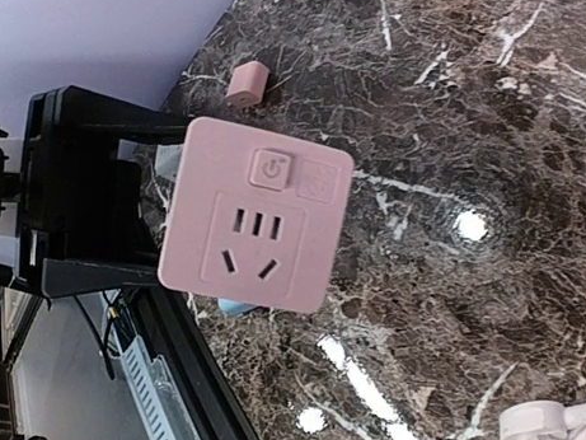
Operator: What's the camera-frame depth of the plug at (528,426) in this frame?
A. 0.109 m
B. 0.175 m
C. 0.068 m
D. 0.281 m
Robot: B
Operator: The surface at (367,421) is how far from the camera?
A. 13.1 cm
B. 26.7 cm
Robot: B
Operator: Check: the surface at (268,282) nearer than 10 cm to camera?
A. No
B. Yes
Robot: A
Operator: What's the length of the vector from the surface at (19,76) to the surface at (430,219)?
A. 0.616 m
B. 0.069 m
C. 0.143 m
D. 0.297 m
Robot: A
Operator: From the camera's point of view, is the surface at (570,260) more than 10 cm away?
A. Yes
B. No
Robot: A
